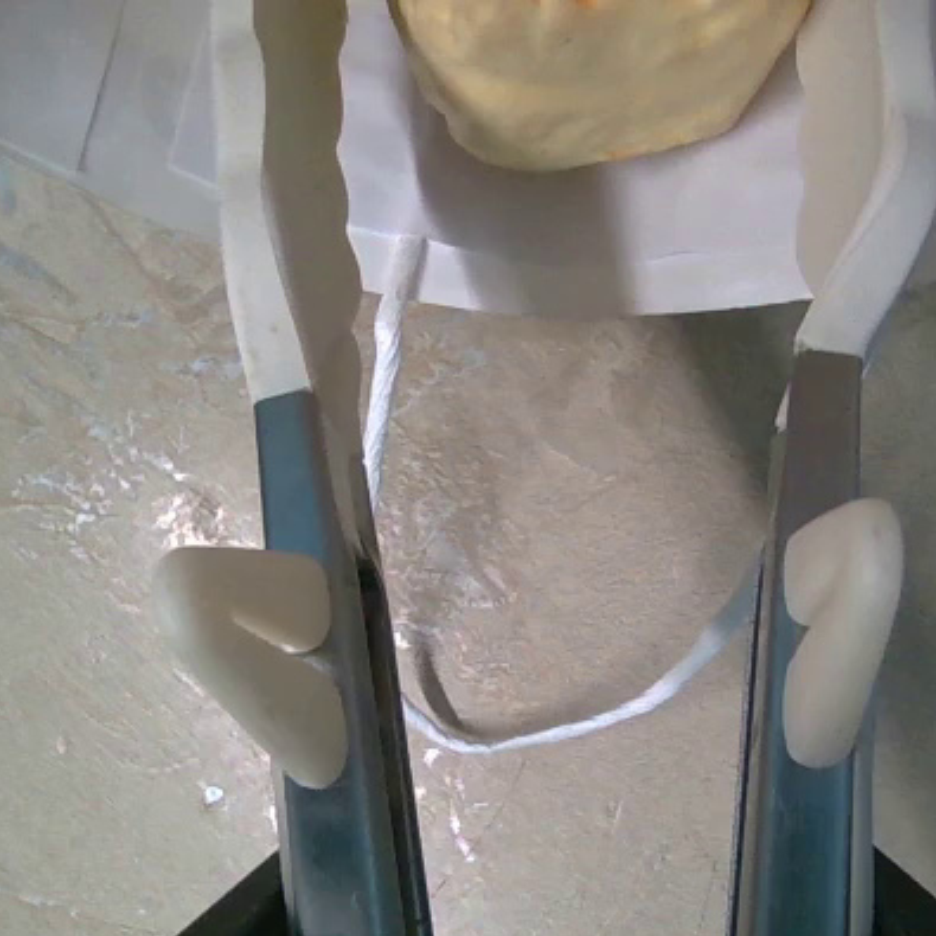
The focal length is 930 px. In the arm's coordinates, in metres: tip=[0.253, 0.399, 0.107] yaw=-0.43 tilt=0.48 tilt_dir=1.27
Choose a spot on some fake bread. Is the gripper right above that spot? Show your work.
Fake bread: pixel (595, 58)
Where the gripper would land: (608, 717)
Error right in the image ≈ 0.002 m
Error up in the image ≈ 0.096 m
Image right, in the arm's axes = (cos(yaw), sin(yaw)) = (cos(-0.43), sin(-0.43)) = (0.909, -0.417)
Image up, in the arm's axes = (-sin(yaw), cos(yaw)) = (0.417, 0.909)
Move = error right × image right + error up × image up = 0.002 × (0.909, -0.417) + 0.096 × (0.417, 0.909) = (0.042, 0.086) m
Target = tip + move = (0.253, 0.399) + (0.042, 0.086) = (0.295, 0.485) m
Distance to move = √(0.042² + 0.086²) = 0.096 m
Lined up (within 0.02 m)? 0.096 ≥ 0.02, so no
